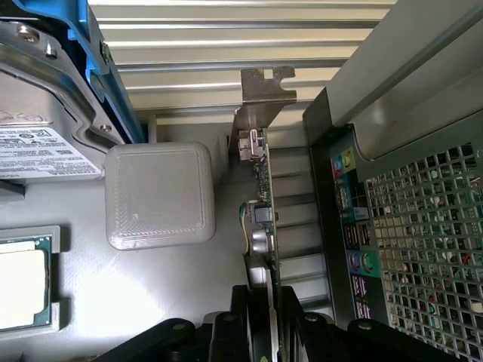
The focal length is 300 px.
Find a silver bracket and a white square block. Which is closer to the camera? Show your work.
Silver bracket: at (260, 99), depth ≈ 10.5 cm
White square block: at (159, 196), depth ≈ 7.9 cm
Depths: 7.9 < 10.5
Answer: white square block
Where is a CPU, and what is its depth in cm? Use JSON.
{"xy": [19, 280], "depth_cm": 17.8}
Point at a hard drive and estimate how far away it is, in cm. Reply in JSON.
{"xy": [38, 113], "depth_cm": 10.5}
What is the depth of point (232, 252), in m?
0.22
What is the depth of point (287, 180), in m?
0.24
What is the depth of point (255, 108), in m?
0.11
